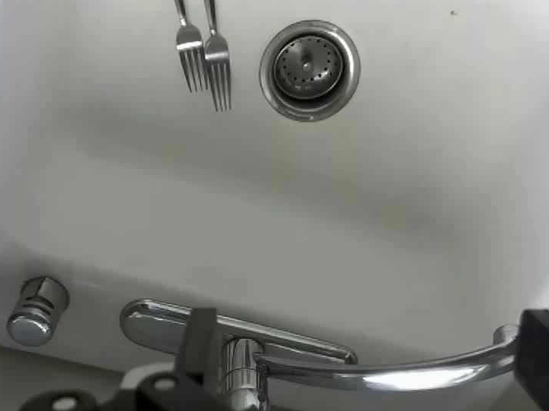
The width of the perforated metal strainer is 3.1 in.
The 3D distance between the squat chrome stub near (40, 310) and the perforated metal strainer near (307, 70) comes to 15.2 in.
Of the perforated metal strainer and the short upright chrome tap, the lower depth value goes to the short upright chrome tap.
